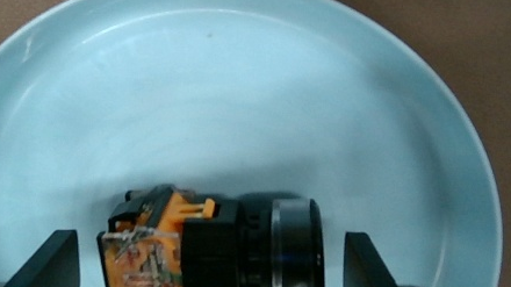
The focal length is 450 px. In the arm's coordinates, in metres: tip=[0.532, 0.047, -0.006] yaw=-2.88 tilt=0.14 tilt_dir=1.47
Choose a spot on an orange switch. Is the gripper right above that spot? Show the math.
Orange switch: pixel (200, 268)
Where the gripper would land: (211, 256)
Offset right in the image ≈ 0.001 m
Offset up in the image ≈ 0.016 m (as if seen from straight overhead; perspective puts the point's pixel below the landing spot)
Image right, in the arm's axes = (cos(yaw), sin(yaw)) = (cos(-2.88), sin(-2.88)) = (-0.966, -0.259)
Image up, in the arm's axes = (-sin(yaw), cos(yaw)) = (0.259, -0.966)
Move = offset right × image right + offset up × image up = 0.001 × (-0.966, -0.259) + 0.016 × (0.259, -0.966) = (0.003, -0.016) m
New position = tip + move = (0.532, 0.047) + (0.003, -0.016) = (0.535, 0.031) m
Distance to move = √(0.003² + (-0.016)²) = 0.016 m
Lined up (within 0.02 m)? 0.016 < 0.02, so yes
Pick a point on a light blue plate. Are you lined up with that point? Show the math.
Light blue plate: pixel (214, 70)
Where the gripper would land: (211, 256)
Offset right in the image ≈ 0.004 m
Offset up in the image ≈ 0.070 m
Image right, in the arm's axes = (cos(yaw), sin(yaw)) = (cos(-2.88), sin(-2.88)) = (-0.966, -0.259)
Image up, in the arm's axes = (-sin(yaw), cos(yaw)) = (0.259, -0.966)
Move = offset right × image right + offset up × image up = 0.004 × (-0.966, -0.259) + 0.070 × (0.259, -0.966) = (0.014, -0.069) m
New position = tip + move = (0.532, 0.047) + (0.014, -0.069) = (0.546, -0.022) m
Distance to move = √(0.014² + (-0.069)²) = 0.070 m
Lined up (within 0.02 m)? 0.070 ≥ 0.02, so no
